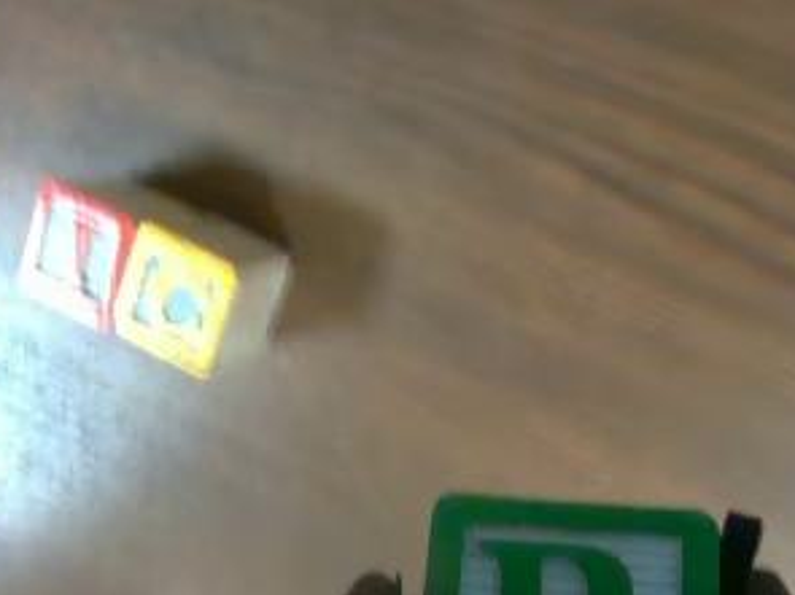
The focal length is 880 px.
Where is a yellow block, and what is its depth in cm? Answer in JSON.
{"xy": [181, 281], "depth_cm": 22.6}
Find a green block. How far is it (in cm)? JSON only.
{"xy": [569, 588], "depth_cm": 8.1}
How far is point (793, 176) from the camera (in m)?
0.213
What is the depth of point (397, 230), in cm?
24.1
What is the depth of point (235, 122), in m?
0.247
